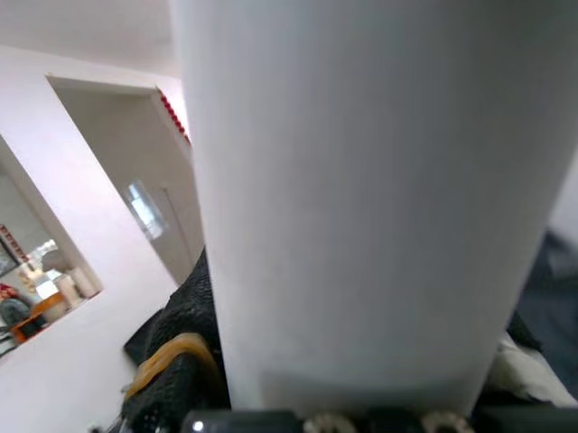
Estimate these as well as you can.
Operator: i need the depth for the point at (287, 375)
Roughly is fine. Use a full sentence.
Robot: The point at (287, 375) appears at a camera distance of 6 centimetres.
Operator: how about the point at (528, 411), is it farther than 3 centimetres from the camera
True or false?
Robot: True.
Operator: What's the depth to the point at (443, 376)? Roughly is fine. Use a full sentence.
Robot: The z-distance from the camera to the point at (443, 376) is 6 centimetres.
